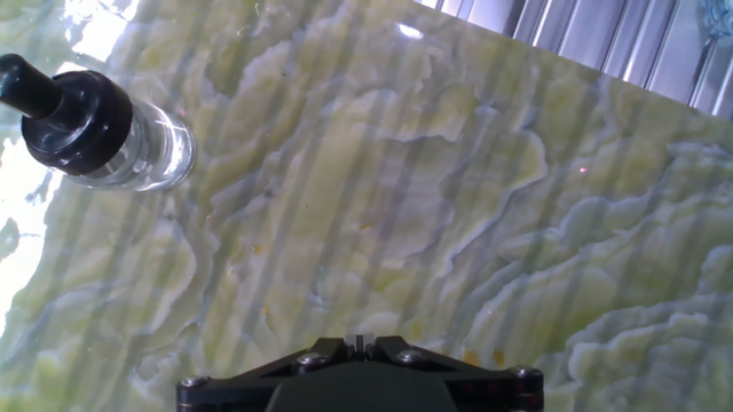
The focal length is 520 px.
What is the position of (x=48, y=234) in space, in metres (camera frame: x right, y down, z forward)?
(-0.259, 0.026, 0.419)

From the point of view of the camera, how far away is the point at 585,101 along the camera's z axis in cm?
42.1

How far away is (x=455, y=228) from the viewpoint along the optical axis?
1.387 ft

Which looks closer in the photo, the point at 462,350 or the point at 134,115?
the point at 134,115

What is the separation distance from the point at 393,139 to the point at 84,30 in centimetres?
26.2

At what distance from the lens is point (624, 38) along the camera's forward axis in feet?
1.389

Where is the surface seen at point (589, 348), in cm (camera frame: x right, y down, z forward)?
(18.0, 12.0, 42.6)

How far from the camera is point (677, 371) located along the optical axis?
1.400ft

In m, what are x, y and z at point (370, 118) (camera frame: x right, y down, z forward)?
(0.000, -0.068, 0.420)

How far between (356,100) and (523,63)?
0.455 feet

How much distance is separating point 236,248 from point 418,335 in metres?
0.165

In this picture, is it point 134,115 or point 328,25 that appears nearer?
point 134,115

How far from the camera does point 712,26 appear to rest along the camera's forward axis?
424 mm

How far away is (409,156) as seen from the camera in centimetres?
42.1

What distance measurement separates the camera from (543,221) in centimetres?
42.3

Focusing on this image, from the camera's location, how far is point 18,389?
42.1 centimetres

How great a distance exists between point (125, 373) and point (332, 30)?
0.325 metres

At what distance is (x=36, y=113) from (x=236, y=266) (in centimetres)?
18.5

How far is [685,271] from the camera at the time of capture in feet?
1.395

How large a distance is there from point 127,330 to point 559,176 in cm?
37.2
